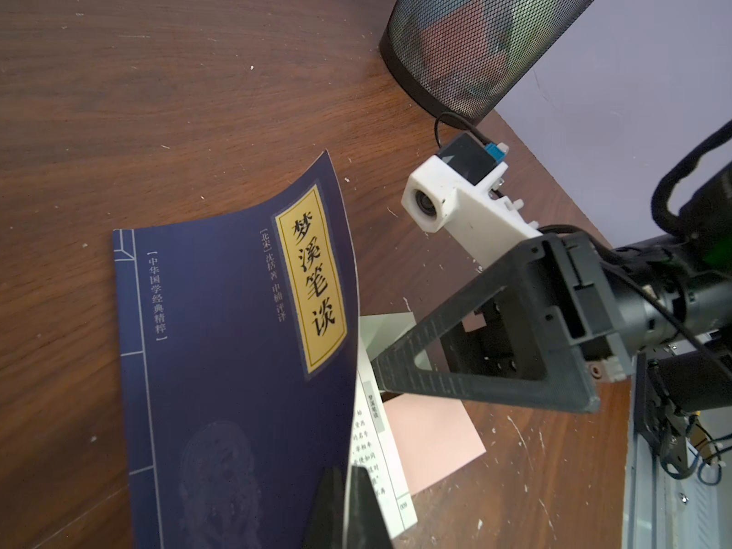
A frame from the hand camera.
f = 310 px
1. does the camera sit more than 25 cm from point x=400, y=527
no
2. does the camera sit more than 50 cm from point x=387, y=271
no
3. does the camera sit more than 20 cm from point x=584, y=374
no
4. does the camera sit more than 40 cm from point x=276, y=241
no
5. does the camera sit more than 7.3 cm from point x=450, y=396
yes
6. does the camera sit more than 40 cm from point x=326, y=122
no
